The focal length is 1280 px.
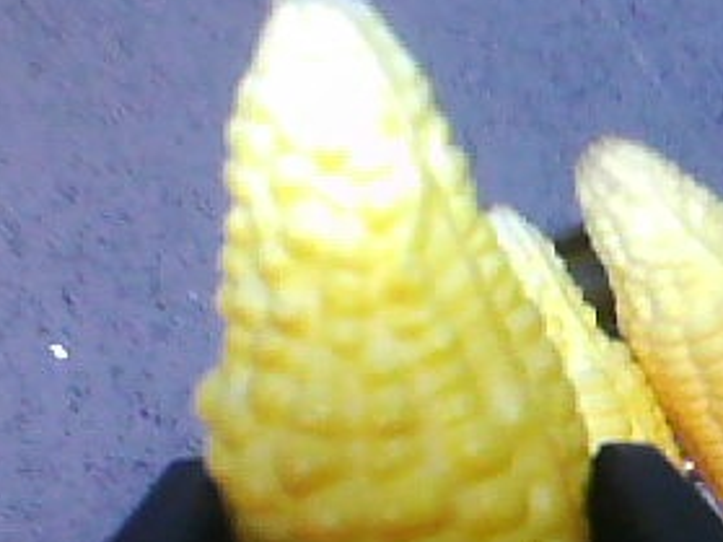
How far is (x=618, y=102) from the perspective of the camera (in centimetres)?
46.6

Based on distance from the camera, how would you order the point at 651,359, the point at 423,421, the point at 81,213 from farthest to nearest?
the point at 81,213 > the point at 651,359 > the point at 423,421

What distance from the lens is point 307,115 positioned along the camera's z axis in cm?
10.2

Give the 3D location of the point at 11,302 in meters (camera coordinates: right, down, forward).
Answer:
(-0.113, 0.010, 0.419)

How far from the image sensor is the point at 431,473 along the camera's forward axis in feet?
0.338

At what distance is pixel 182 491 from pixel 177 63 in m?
0.378

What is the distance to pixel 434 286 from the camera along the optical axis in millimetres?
103

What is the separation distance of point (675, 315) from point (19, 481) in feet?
0.742

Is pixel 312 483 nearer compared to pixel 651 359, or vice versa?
pixel 312 483

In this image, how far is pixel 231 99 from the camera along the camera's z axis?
1.518 ft

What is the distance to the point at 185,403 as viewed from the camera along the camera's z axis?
402mm

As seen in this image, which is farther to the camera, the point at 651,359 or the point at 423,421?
the point at 651,359

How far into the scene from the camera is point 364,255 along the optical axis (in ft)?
0.336

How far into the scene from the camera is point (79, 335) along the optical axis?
1.357 feet

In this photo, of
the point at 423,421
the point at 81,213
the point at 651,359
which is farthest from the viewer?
the point at 81,213

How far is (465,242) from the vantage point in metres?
0.106

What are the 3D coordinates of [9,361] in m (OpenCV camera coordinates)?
(-0.110, 0.028, 0.409)

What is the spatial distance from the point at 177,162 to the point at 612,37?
17.1 cm

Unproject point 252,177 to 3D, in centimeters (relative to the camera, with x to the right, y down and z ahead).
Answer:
(-0.9, -0.8, 10.6)

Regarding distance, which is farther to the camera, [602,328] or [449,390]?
[602,328]

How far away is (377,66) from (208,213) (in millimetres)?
339

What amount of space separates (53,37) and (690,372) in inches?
12.17
